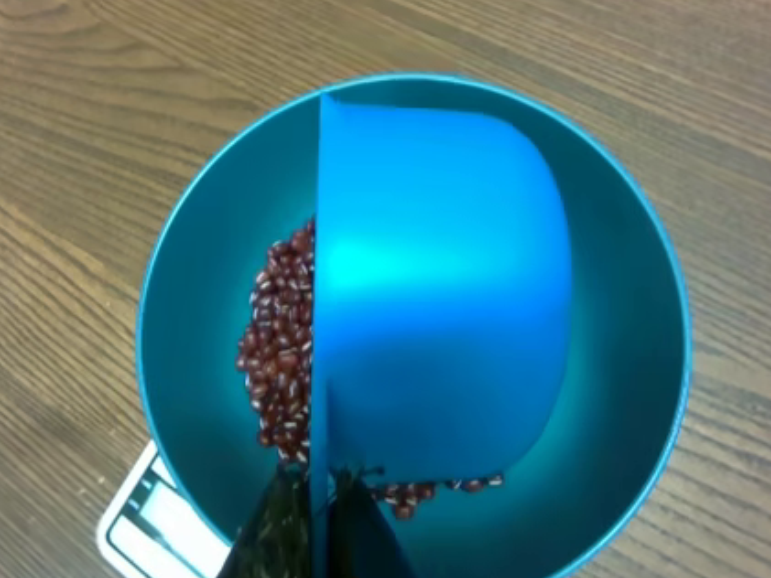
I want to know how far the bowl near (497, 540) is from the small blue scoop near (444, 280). Roughly 13 centimeters.
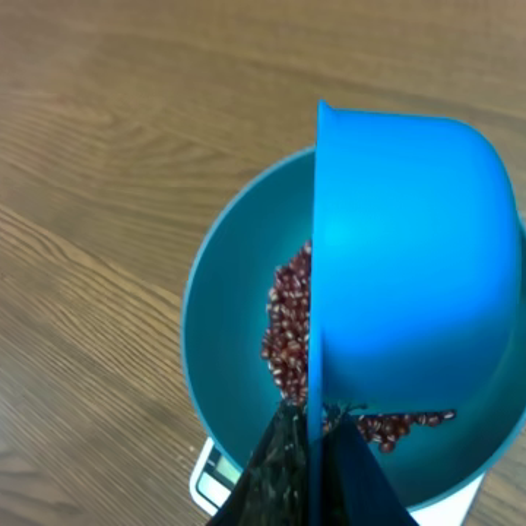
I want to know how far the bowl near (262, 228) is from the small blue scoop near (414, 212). Roughly 17 centimeters.
